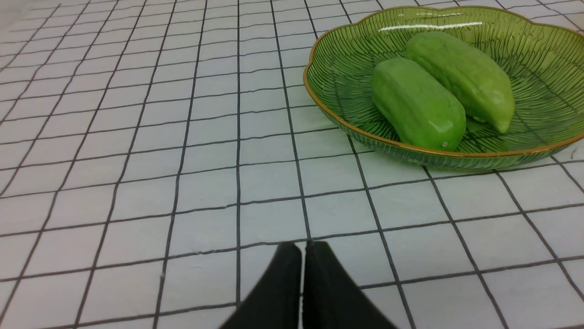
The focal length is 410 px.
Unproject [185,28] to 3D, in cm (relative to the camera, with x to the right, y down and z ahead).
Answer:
(-14.2, -18.7, 54.5)

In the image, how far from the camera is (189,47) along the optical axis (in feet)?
1.65

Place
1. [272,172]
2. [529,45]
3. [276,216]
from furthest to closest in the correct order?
[529,45] → [272,172] → [276,216]

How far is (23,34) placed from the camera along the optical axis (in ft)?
1.90

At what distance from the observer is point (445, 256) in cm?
25.3

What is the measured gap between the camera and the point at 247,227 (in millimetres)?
282

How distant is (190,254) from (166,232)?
28mm

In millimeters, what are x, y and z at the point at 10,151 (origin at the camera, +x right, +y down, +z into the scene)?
(-256, -17, 373)

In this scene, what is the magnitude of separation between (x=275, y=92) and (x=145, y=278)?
22.1cm

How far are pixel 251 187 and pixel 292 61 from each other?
7.80 inches

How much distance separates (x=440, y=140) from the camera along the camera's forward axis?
0.29 m

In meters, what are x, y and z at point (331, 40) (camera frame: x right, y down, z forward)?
(0.036, -0.127, 0.406)

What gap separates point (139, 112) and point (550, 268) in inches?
14.15

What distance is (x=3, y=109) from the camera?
1.414 feet

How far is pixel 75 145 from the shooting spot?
14.59 inches

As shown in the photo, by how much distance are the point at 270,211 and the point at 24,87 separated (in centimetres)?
35.4

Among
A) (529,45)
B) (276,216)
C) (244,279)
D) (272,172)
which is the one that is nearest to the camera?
(244,279)

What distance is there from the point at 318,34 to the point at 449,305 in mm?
366

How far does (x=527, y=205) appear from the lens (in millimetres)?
278

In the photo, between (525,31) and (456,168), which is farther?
(525,31)

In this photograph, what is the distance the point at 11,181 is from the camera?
34.1 centimetres

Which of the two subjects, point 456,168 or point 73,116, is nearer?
point 456,168
